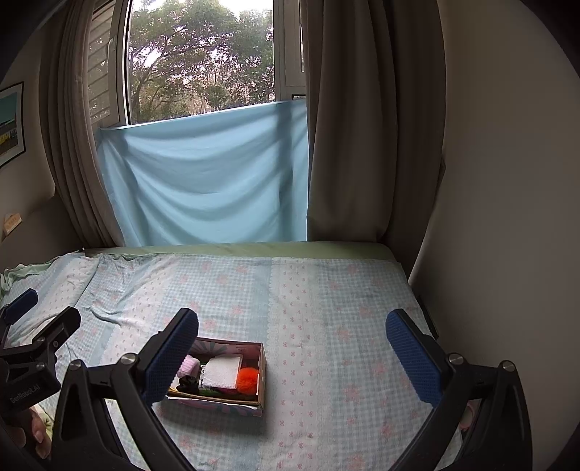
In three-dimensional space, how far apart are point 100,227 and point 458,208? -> about 70.6 inches
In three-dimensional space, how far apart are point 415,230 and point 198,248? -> about 40.7 inches
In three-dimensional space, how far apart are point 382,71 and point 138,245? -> about 64.9 inches
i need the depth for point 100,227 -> about 37.9 inches
